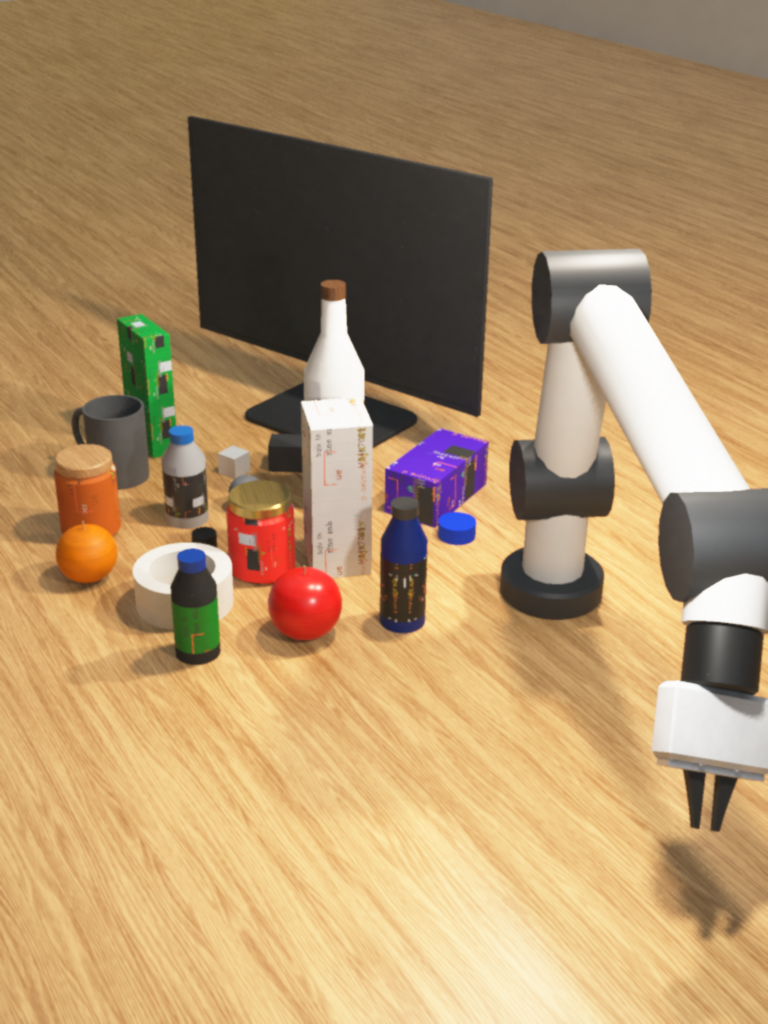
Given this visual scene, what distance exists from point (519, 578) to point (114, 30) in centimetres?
406.0

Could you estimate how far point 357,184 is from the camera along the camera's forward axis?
175.6 cm

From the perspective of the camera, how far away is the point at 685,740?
3.397 feet

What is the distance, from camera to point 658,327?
2.311m

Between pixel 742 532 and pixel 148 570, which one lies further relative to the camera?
pixel 148 570

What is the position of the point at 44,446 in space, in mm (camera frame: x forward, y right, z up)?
(1877, -484, 93)

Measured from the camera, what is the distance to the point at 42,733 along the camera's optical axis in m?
1.316

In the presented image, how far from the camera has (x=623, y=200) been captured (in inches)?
118.38

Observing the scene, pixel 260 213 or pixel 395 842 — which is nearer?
pixel 395 842

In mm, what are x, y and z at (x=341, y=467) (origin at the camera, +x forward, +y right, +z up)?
(1507, -49, 51)

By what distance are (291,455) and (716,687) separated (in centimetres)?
87.6

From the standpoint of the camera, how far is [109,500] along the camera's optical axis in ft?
5.331

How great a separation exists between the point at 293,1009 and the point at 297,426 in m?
1.033

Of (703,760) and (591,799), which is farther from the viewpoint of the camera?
(591,799)

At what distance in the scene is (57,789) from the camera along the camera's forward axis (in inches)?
48.97

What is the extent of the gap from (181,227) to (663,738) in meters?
2.025

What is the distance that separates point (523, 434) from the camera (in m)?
1.928
